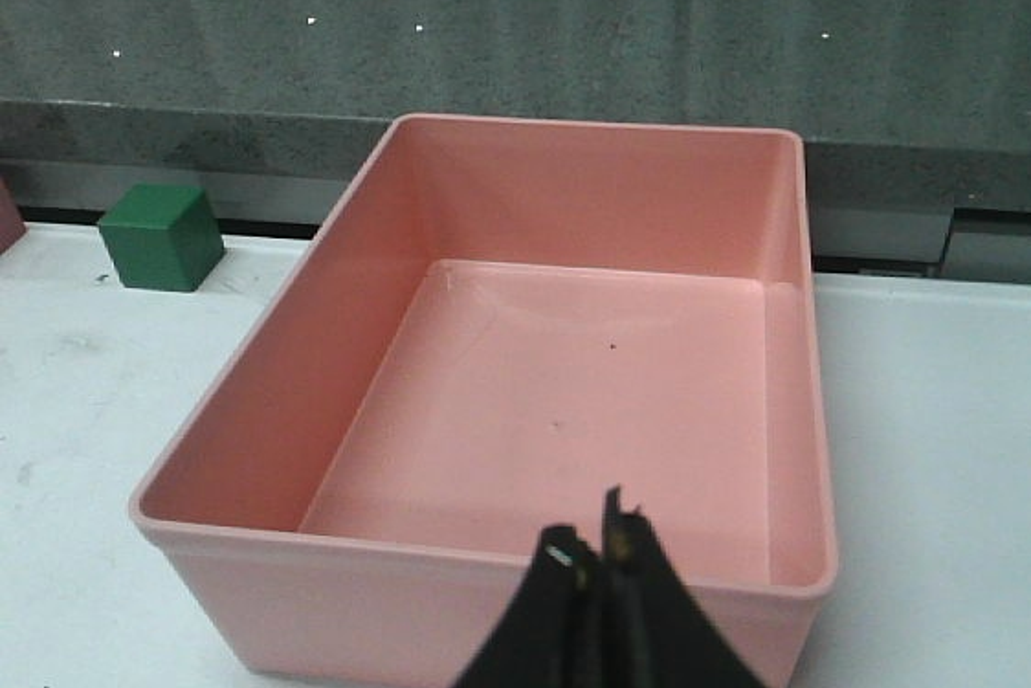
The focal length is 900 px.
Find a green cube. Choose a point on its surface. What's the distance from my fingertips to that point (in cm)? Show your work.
Where the fingertips would meet: at (604, 591), depth ≈ 11.7 cm
Green cube: at (160, 235), depth ≈ 55.8 cm
Ahead = object depth − fingertip depth = 55.8 − 11.7 = 44.1 cm
Right of the fingertips ≈ -26.1 cm
Down from the fingertips ≈ -9.8 cm
Straight-line distance = √(ahead² + right² + down²) = √(44.1² + (-26.1)² + (-9.8)²) = 52.2 cm
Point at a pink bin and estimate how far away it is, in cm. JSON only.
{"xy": [540, 314], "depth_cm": 55.4}
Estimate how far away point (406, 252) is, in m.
0.554
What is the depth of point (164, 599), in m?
0.407
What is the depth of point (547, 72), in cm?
61.1
